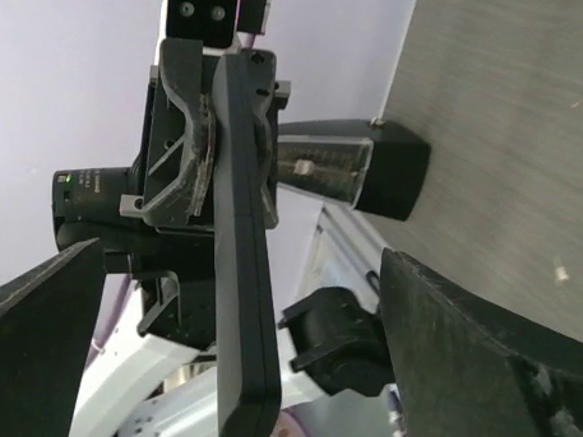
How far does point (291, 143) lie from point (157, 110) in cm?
30.1

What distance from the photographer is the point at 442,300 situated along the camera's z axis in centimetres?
10.6

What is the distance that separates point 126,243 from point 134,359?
0.109 meters

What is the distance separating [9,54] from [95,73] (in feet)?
0.314

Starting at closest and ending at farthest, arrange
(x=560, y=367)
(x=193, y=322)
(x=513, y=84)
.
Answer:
(x=560, y=367)
(x=193, y=322)
(x=513, y=84)

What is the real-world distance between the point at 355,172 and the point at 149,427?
0.319 metres

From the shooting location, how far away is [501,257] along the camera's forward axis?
1.596 feet

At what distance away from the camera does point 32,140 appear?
64.9 cm

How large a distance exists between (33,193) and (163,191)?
52.3 centimetres

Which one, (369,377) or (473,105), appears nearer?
(369,377)

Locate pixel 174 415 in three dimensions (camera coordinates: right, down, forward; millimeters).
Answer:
(-107, 179, 499)

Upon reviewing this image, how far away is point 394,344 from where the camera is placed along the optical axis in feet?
0.443

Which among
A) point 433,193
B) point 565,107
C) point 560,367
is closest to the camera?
point 560,367

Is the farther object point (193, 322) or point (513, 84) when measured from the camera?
point (513, 84)

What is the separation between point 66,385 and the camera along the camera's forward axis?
0.391ft

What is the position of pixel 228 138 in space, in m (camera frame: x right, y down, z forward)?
(-0.021, -0.027, 0.184)

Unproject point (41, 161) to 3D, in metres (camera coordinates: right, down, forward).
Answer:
(-0.312, -0.071, 0.663)

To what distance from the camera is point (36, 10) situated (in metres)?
0.582

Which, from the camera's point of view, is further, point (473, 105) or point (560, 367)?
point (473, 105)

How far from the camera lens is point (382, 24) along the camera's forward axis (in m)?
0.706

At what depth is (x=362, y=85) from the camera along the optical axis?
74.6 cm

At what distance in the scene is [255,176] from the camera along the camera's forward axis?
16.9 centimetres

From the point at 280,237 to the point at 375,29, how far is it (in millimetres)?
323
